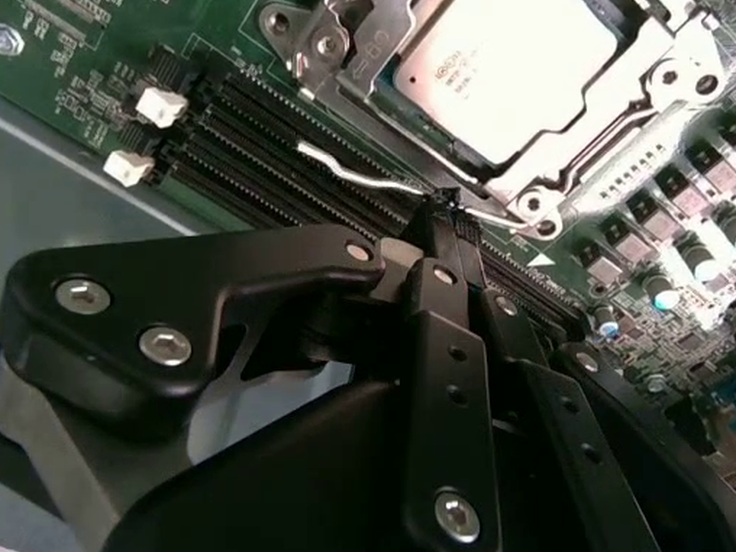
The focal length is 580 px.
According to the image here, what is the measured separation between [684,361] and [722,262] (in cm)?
4.6

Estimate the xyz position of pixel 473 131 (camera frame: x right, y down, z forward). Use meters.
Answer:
(0.027, -0.037, 0.146)

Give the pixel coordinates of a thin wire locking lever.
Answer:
(341,171)

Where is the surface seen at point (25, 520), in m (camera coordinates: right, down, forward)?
(-0.059, 0.042, 0.101)

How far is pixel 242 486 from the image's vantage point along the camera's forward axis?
65mm

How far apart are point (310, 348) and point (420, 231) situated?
5.2cm

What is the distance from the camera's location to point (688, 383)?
0.682 ft

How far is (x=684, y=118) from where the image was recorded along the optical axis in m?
0.147

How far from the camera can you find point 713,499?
0.087 meters

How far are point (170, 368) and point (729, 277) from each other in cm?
17.7

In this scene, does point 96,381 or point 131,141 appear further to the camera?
point 131,141

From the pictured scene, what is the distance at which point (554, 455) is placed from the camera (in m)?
0.080

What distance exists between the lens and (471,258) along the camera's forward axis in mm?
140

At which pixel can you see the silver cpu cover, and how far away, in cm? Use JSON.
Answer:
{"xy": [357, 10], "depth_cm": 13.3}

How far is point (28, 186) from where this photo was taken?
0.162m

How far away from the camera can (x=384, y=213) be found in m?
0.170

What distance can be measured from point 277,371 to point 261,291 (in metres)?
0.020

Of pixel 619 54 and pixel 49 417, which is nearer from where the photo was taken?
pixel 49 417

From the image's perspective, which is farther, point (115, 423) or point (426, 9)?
point (426, 9)
